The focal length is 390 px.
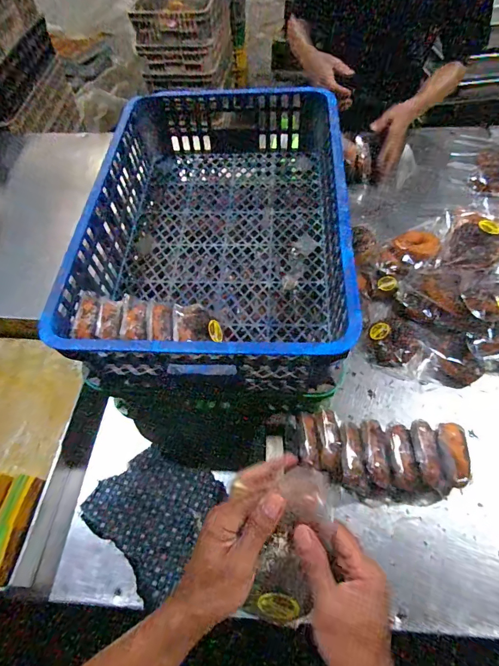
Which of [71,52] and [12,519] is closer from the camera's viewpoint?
[12,519]

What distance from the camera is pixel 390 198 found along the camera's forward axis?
0.982m

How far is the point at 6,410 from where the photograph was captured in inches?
29.54

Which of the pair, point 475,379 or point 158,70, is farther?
point 158,70

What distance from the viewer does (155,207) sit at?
2.599 ft

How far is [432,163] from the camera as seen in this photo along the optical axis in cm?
104.4

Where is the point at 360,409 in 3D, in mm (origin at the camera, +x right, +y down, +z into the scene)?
(203, 140, 708)

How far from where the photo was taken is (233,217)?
775 mm

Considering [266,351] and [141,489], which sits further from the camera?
[141,489]

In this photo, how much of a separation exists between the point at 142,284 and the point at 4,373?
37.1 centimetres

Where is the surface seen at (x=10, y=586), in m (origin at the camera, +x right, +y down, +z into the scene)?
(-0.330, 0.350, 0.535)

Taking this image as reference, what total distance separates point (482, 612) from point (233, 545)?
445 millimetres

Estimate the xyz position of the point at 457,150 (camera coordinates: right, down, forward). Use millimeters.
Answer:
(556, -489, 1037)

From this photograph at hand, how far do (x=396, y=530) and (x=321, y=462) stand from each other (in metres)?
0.162

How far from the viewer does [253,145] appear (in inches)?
33.95

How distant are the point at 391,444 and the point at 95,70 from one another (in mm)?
2698

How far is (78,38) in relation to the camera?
7.167 feet

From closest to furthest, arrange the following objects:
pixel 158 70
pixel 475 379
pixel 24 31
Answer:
pixel 475 379 < pixel 24 31 < pixel 158 70

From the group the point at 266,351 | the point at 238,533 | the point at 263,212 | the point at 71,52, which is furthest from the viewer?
the point at 71,52

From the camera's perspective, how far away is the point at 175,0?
5.759 ft

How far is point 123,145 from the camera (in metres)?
0.729

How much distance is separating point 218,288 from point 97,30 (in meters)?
2.402

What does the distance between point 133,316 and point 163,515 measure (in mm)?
319
